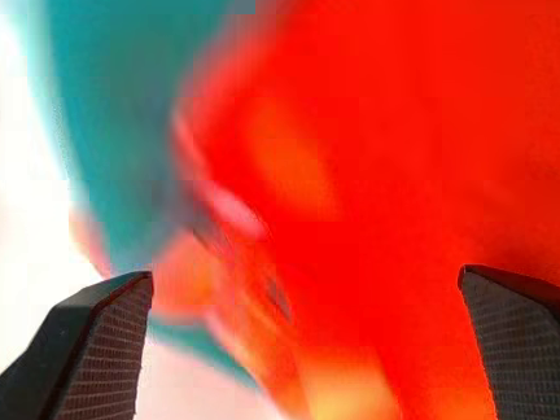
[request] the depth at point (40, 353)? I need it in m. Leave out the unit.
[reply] 0.067
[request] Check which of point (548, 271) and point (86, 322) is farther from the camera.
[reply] point (548, 271)
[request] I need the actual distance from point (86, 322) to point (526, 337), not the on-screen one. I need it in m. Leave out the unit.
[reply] 0.066
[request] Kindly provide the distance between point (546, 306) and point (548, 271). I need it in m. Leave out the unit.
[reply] 0.023
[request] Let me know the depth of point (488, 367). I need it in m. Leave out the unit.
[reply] 0.091
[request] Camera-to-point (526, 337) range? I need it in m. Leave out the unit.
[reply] 0.078
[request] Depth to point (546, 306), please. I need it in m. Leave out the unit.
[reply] 0.074
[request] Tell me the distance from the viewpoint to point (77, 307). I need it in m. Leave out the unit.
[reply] 0.077
